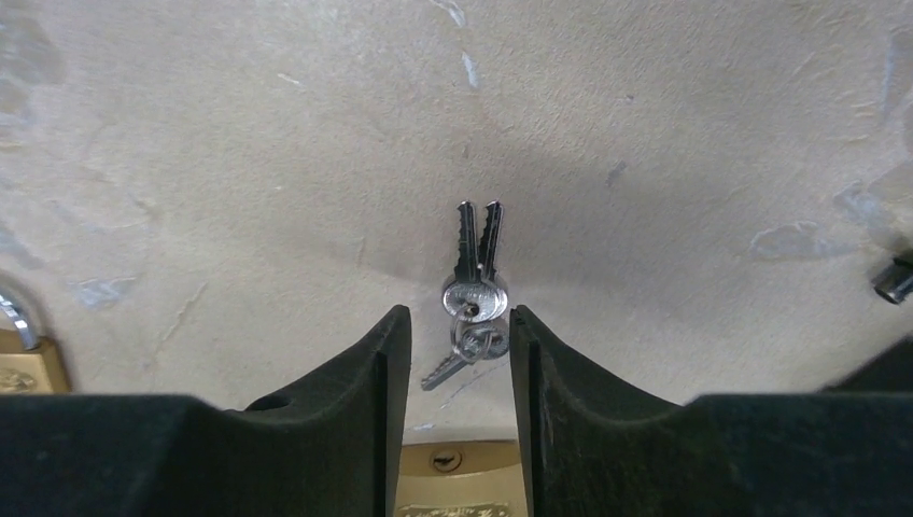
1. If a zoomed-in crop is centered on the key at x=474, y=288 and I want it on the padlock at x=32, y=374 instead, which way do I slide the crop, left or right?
left
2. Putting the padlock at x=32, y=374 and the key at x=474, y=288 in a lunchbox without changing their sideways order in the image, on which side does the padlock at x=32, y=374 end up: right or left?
left
